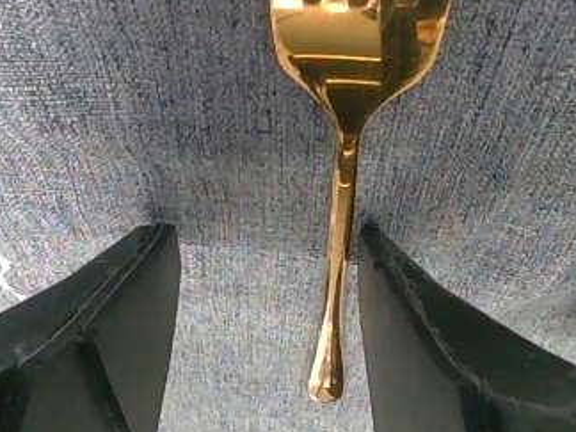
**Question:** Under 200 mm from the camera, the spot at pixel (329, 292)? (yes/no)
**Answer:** Yes

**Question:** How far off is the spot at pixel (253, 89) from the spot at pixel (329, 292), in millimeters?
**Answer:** 68

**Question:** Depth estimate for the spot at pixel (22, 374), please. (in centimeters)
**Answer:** 7.2

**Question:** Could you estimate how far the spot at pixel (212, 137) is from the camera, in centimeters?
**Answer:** 11.9

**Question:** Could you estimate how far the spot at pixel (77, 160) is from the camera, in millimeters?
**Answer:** 130

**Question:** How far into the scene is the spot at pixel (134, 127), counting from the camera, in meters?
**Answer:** 0.119

